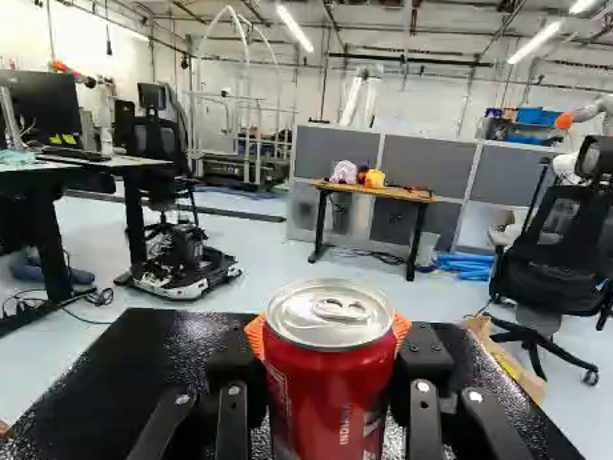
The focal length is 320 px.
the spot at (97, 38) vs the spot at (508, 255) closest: The spot at (508, 255)
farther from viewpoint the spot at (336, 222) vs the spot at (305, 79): The spot at (305, 79)
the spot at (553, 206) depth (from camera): 1.41 m
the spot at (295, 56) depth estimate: 6.98 m
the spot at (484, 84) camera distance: 6.49 m
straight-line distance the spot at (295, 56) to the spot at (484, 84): 3.91 m
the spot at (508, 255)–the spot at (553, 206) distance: 0.31 m
